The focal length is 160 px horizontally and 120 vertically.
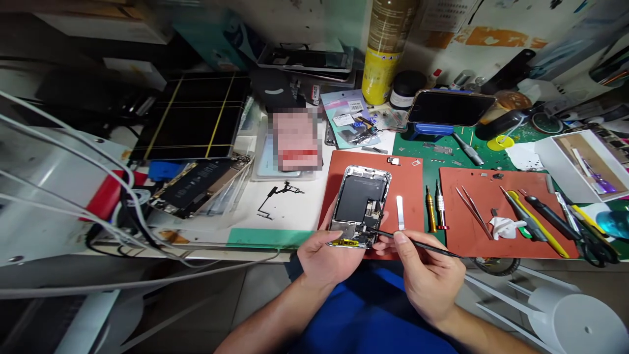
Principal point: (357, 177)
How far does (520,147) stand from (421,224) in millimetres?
340

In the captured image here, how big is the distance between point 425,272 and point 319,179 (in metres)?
0.240

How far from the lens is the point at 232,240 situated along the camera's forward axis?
0.866 feet

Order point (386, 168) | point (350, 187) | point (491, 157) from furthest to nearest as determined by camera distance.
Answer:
point (491, 157)
point (386, 168)
point (350, 187)

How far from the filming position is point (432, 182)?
323mm

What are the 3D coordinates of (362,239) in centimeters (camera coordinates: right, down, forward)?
(0.7, 12.6, 24.0)

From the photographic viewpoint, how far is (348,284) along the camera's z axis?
1.243 feet

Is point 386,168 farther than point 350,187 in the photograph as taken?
Yes

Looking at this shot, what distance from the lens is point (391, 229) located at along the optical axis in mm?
278

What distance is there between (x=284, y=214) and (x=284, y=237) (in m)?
0.051

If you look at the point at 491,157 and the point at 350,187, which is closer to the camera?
the point at 350,187

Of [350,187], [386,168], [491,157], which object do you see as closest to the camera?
[350,187]

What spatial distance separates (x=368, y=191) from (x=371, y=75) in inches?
11.37

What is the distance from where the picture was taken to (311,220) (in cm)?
28.1

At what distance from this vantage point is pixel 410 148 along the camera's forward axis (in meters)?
0.343

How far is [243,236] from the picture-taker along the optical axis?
26.6 cm

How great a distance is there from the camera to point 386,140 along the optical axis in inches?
13.61

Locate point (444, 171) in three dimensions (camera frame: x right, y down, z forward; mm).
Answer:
(181, -18, 329)

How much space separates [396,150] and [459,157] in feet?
0.473

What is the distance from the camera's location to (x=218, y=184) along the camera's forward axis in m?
0.262

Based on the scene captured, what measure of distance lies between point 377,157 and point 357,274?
401 millimetres

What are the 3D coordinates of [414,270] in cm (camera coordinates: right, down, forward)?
(6.4, 13.9, 17.6)
